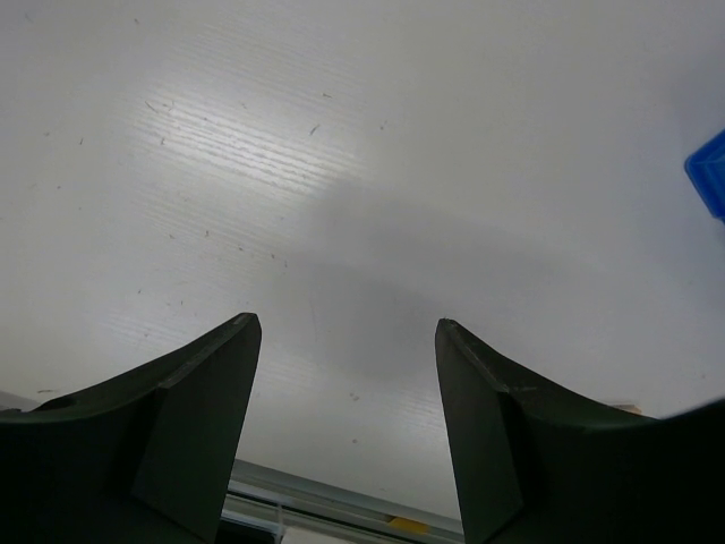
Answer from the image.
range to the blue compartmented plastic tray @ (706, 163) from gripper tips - 0.332 m
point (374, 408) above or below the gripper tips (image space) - below
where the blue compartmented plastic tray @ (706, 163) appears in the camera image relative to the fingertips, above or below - above
